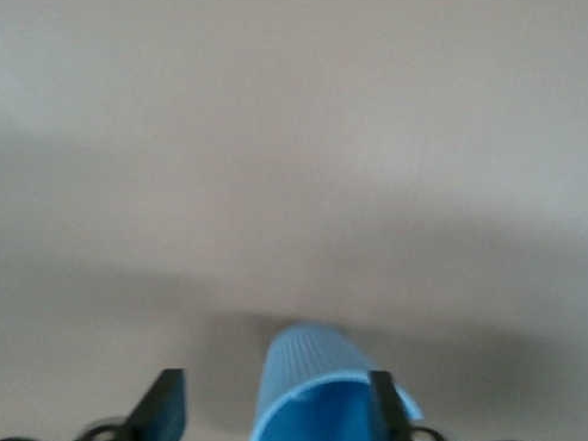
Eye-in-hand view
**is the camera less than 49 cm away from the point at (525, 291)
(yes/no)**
yes

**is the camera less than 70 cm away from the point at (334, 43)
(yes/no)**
yes

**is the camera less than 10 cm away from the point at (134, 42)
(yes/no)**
no

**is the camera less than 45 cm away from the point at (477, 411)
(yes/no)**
yes

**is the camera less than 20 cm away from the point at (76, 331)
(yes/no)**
no

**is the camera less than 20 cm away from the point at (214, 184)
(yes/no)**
no

